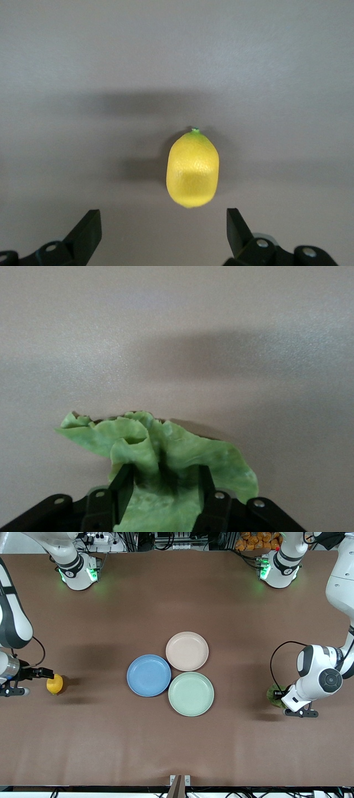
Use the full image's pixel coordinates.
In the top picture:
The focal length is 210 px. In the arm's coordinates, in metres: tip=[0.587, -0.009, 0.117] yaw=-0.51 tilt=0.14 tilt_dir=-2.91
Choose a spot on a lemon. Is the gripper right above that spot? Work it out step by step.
Lemon: at (193, 168)
Spot straight below the gripper: (175, 173)
Error right in the image: about 0.019 m
Error up in the image: about 0.006 m
Image right, in the arm's axes = (cos(yaw), sin(yaw)) = (cos(-0.51), sin(-0.51)) = (0.873, -0.488)
Image up, in the arm's axes = (-sin(yaw), cos(yaw)) = (0.488, 0.873)
Move = error right * image right + error up * image up = 0.019 * (0.873, -0.488) + 0.006 * (0.488, 0.873) = (0.020, -0.004) m
New position = tip + move = (0.587, -0.009) + (0.020, -0.004) = (0.607, -0.013) m
Length of the move = sqrt(0.020^2 + (-0.004)^2) = 0.02040 m
Lined up (within 0.02 m)? 0.02040 >= 0.02, so no
